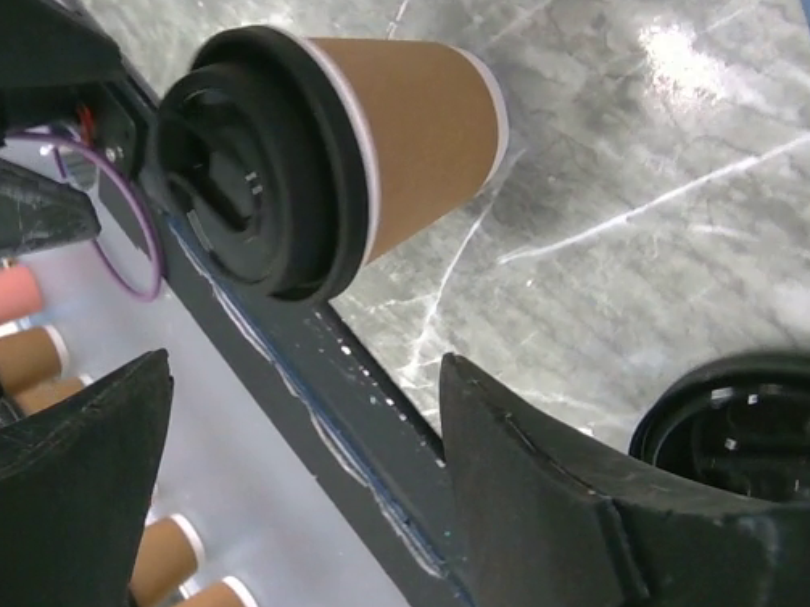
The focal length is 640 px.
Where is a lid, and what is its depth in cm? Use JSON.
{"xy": [253, 155], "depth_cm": 18.0}
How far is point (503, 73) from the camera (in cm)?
23.4
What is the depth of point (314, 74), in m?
0.170
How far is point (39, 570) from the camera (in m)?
0.082
